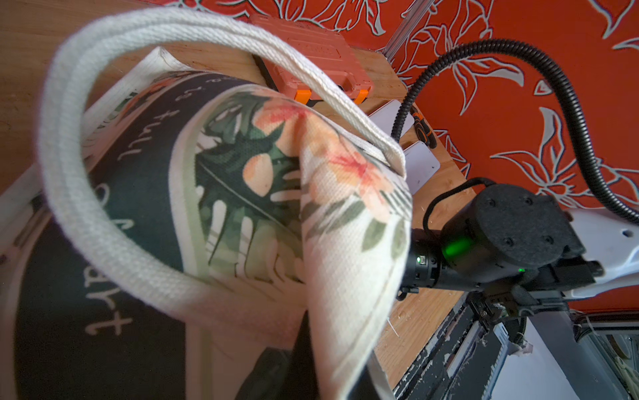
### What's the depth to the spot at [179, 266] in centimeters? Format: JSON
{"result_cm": 8.5}

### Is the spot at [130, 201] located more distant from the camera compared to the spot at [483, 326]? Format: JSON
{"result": false}

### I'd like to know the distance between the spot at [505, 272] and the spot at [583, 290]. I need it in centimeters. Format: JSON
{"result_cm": 4.8}

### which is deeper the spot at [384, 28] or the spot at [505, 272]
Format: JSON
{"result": "spot at [384, 28]"}

